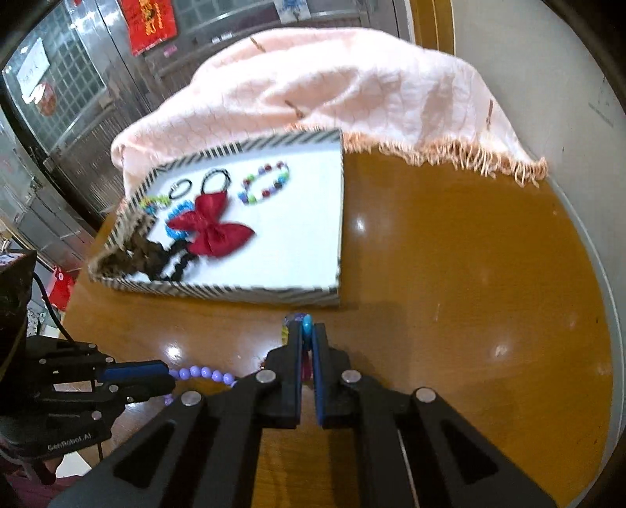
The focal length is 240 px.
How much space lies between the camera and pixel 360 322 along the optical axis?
0.598ft

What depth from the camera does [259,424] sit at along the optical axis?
64 mm

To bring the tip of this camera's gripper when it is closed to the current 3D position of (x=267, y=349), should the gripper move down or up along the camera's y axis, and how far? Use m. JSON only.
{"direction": "down", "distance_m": 0.031}

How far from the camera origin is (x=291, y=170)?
11.70 inches

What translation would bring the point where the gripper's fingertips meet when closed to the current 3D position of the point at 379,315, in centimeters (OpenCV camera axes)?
(6.0, 0.2, 5.3)

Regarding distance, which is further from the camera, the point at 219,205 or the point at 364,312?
the point at 219,205

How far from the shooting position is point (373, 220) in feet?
0.76

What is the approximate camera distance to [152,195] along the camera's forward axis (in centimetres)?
35.0

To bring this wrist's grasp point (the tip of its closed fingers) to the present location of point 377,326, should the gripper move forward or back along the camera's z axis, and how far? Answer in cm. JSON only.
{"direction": "forward", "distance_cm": 4.9}

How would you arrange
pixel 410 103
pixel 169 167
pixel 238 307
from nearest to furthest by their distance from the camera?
1. pixel 238 307
2. pixel 410 103
3. pixel 169 167

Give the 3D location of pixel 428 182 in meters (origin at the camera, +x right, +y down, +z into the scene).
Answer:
(0.150, -0.101, 0.245)

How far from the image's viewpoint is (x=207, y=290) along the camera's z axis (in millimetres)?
194

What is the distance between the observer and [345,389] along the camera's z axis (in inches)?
2.92

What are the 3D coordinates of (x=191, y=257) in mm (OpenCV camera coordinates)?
(-120, -10, 238)

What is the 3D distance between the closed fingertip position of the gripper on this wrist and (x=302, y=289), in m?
0.04

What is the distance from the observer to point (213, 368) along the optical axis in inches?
7.36

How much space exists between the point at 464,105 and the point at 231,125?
1.232ft

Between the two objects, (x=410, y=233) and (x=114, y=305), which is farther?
(x=114, y=305)

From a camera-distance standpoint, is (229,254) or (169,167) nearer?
(229,254)

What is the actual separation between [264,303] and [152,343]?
14.0cm

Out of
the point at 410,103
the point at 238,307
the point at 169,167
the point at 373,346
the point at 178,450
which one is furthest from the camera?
the point at 169,167

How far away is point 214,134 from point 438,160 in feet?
1.23

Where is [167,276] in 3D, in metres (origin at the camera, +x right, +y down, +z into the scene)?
(-0.151, 0.010, 0.238)

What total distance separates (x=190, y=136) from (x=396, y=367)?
0.47 meters

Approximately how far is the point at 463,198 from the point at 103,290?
0.52 metres

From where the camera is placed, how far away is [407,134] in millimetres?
269

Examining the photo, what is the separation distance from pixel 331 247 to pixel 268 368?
6.03 inches
